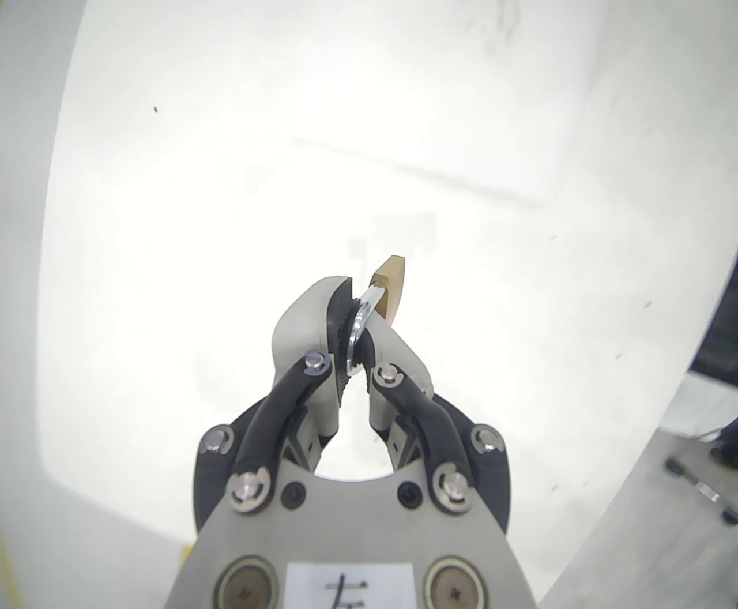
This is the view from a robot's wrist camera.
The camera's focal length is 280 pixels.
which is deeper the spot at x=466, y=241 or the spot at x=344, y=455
the spot at x=344, y=455
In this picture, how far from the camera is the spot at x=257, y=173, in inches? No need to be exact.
I'd say 8 inches.
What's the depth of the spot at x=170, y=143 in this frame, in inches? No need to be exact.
I'd say 8 inches.
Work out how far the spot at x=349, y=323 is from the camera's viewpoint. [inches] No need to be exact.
Its depth is about 4 inches.
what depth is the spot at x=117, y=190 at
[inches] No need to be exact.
That's 9 inches.
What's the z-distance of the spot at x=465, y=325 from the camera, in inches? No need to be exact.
It's roughly 9 inches from the lens.
